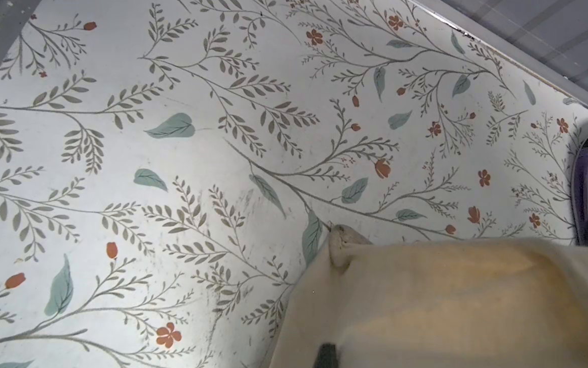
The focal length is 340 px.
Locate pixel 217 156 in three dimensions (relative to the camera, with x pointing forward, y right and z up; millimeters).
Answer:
(269, -56, 20)

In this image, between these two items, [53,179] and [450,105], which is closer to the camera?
[53,179]

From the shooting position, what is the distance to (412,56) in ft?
1.086

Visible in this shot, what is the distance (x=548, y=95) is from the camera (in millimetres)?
373

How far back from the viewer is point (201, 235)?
10.12 inches

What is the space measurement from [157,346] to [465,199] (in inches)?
11.06

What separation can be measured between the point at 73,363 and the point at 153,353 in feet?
0.141

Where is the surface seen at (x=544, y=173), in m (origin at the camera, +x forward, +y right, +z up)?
(0.350, 0.284, 0.010)

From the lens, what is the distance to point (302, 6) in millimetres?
310

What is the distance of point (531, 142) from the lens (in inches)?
13.91

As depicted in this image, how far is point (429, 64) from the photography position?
335 millimetres

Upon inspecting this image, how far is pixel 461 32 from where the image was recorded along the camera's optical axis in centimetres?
35.6

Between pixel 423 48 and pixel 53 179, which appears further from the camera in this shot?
pixel 423 48

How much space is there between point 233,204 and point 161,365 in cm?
10.7

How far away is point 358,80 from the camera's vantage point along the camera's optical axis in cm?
31.1

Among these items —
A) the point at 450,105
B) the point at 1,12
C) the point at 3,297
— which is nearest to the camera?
the point at 3,297

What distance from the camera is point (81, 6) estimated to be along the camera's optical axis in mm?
266

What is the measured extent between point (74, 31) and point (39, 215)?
123 millimetres

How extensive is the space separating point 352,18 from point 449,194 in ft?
0.610

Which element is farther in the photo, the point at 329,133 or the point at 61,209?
the point at 329,133

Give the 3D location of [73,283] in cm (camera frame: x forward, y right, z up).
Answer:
(23.6, -13.6, -5.8)

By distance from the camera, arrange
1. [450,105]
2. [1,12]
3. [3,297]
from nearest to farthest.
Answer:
1. [3,297]
2. [1,12]
3. [450,105]

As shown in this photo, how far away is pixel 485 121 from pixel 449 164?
7.3cm
